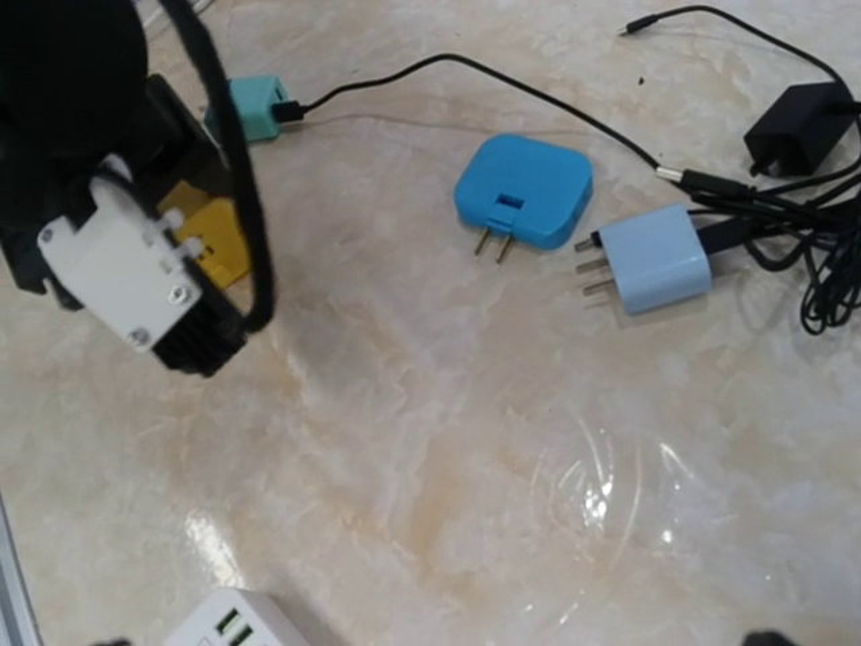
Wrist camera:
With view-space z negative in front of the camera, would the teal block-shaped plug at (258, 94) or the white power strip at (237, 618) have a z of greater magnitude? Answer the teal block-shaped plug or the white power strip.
the teal block-shaped plug

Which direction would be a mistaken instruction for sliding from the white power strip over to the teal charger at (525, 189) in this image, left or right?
left

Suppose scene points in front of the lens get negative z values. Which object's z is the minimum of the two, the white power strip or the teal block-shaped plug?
the teal block-shaped plug

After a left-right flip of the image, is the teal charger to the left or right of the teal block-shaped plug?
left

